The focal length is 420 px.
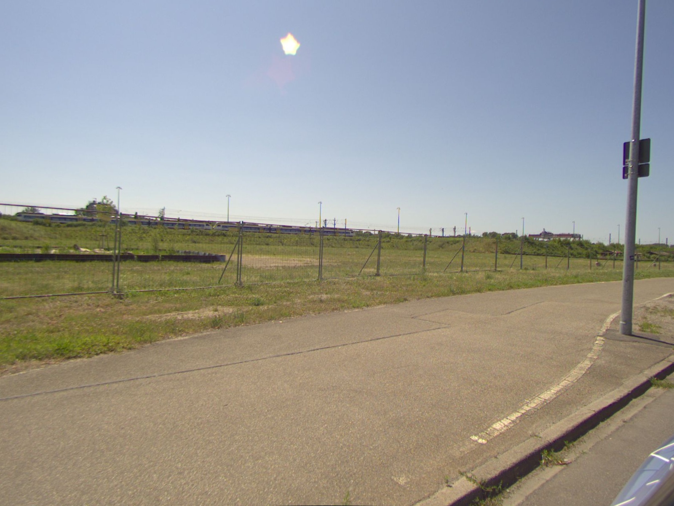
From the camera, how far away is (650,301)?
537 inches

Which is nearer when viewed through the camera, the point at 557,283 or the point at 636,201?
the point at 636,201

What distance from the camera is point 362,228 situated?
1659 cm

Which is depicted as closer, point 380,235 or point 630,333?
point 630,333

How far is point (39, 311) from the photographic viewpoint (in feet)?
24.9

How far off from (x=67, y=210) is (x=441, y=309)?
847 centimetres

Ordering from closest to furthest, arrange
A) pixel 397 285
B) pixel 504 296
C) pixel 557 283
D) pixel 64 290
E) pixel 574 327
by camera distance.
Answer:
1. pixel 574 327
2. pixel 64 290
3. pixel 504 296
4. pixel 397 285
5. pixel 557 283

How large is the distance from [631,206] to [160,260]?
82.3 ft

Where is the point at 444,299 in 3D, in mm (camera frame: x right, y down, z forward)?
(2751, 1142, 10779)

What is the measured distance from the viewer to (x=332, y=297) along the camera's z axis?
10067 mm

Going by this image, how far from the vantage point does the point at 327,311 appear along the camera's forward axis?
848 centimetres

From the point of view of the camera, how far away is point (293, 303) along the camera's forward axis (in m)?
9.05

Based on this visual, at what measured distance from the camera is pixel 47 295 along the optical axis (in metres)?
9.52

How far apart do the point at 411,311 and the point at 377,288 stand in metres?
4.14

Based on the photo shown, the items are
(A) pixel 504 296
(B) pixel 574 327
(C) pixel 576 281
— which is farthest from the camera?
(C) pixel 576 281

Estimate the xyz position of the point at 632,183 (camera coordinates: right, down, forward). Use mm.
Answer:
(5248, -1192, 7520)

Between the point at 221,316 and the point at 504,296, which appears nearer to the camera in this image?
the point at 221,316

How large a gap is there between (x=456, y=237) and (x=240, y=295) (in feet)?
46.6

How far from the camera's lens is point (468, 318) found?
27.3ft

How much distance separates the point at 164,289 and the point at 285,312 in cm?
514

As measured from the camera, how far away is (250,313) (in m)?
7.79

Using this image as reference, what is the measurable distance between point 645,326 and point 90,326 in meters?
9.86

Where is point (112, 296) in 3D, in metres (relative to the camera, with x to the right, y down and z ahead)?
(-5.26, 0.97, 9.69)
